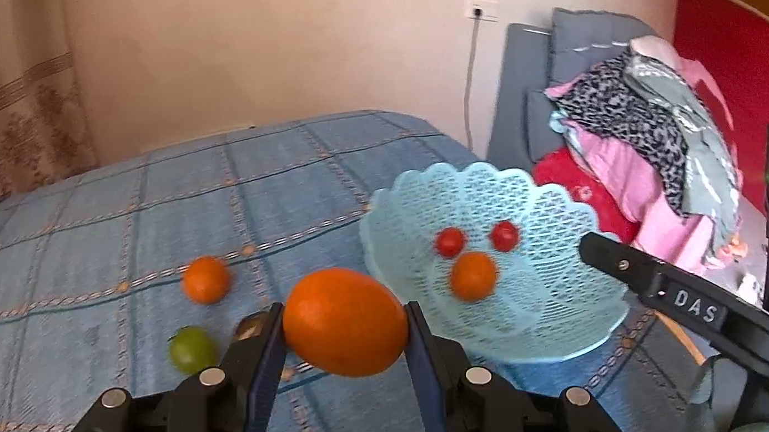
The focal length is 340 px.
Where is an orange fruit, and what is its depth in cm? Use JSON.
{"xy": [343, 322], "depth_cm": 9.8}
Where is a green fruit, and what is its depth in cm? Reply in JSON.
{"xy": [192, 352], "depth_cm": 19.7}
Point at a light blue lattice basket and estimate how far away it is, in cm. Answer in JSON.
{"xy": [550, 307], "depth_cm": 23.7}
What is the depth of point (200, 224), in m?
0.33
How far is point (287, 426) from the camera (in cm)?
18.5
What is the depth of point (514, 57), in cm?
127.1
